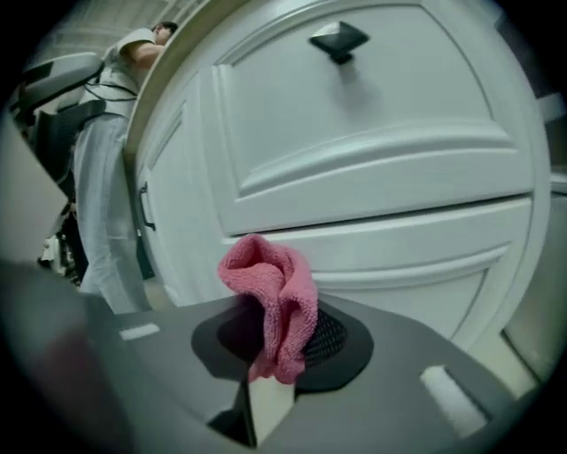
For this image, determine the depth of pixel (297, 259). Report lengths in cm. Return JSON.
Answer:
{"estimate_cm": 9.8}
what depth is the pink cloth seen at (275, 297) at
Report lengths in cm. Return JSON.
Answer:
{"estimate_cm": 7.6}
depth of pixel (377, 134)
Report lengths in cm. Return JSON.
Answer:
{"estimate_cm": 6.0}
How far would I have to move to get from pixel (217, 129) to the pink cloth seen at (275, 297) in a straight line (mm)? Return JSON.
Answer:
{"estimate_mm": 150}
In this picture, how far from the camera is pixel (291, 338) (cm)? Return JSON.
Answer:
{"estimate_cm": 7.1}
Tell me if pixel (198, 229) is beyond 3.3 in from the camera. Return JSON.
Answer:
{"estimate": true}
